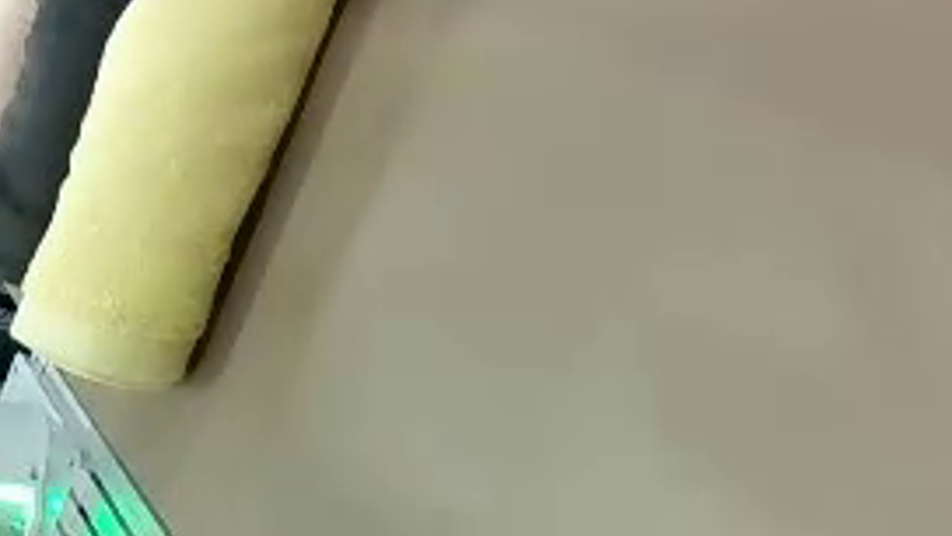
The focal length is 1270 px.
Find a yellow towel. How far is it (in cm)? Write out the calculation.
Location: (176, 124)
Edges: (91, 97), (269, 171)
Size in the image = sqrt((269 - 91)^2 + (171 - 97)^2) = 193 px
Physical size ≈ 7.8 cm
Distance = focal length * physical size / size in the image = 1270 * 7.8 / 193 = 51.3 cm
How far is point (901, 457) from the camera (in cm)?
25.3
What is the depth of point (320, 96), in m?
0.499
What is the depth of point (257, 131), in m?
0.491
